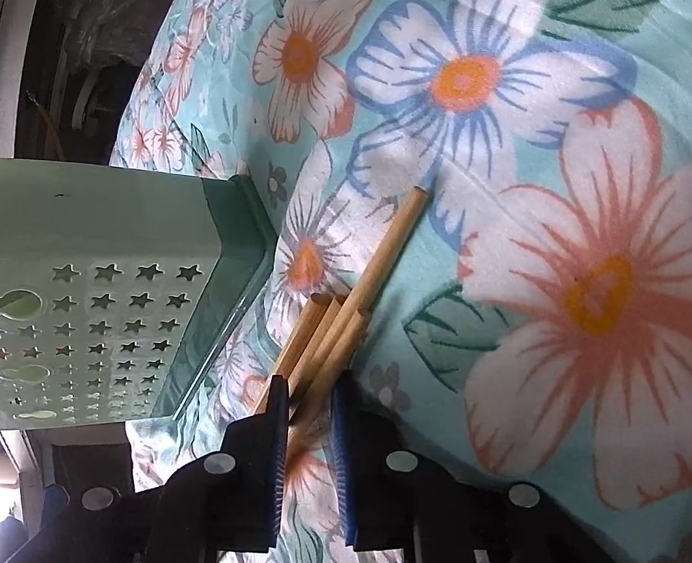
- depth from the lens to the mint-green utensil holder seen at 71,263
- Measured from the camera, the mint-green utensil holder seen at 71,263 is 4.5 inches away.
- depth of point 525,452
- Measured from the camera, point 525,452 is 2.7 inches away.
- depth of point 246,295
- Measured from the camera, point 246,295 is 6.4 inches away.
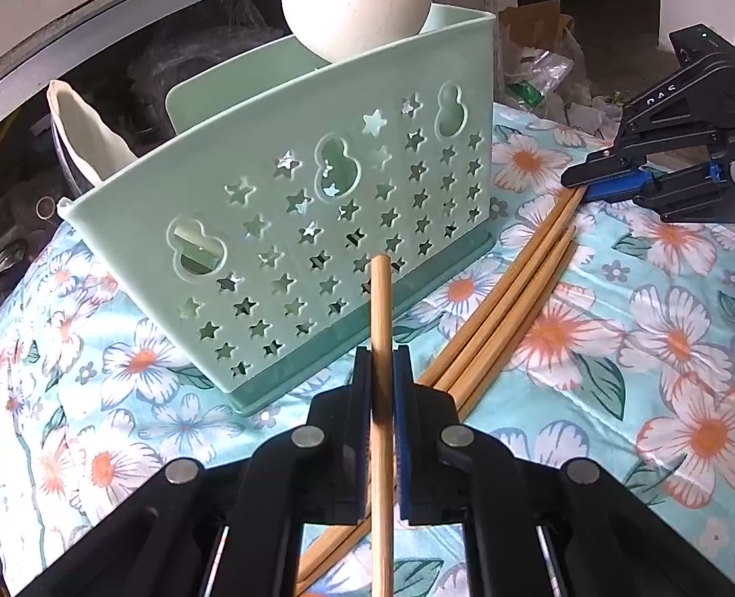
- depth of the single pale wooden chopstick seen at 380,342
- Measured from the camera, the single pale wooden chopstick seen at 380,342 is 4.7 inches away.
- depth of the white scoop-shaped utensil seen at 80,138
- Measured from the camera, the white scoop-shaped utensil seen at 80,138 is 4.3 inches away.
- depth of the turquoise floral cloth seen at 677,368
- Measured from the camera, the turquoise floral cloth seen at 677,368 is 6.3 inches away.
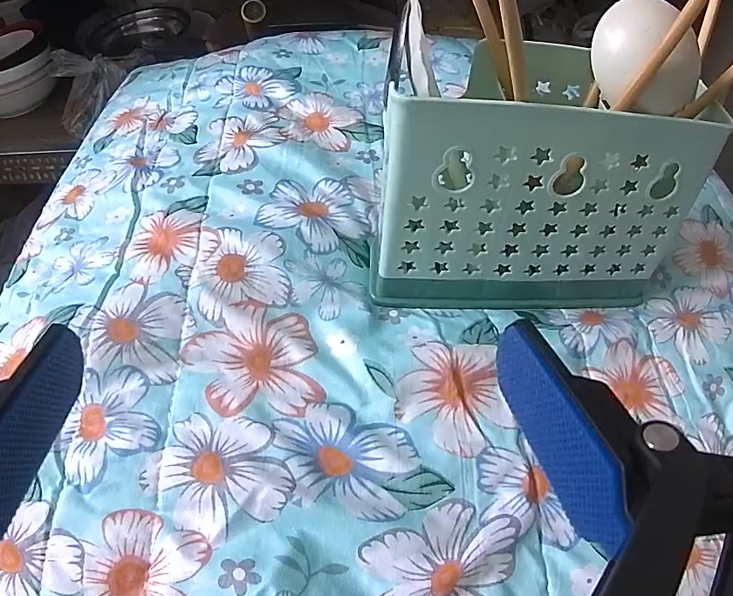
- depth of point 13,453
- Measured from the camera, point 13,453 is 2.9 inches away.
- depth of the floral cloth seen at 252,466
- Measured from the camera, the floral cloth seen at 252,466 is 9.4 inches away.
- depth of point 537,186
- Measured from the camera, point 537,186 is 10.0 inches away.
